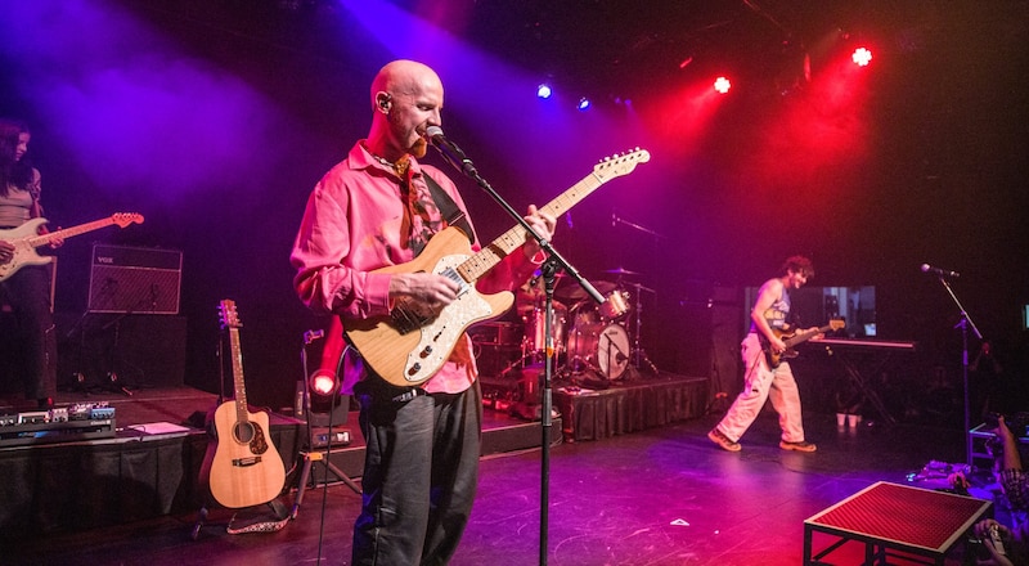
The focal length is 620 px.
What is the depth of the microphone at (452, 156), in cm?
243.0
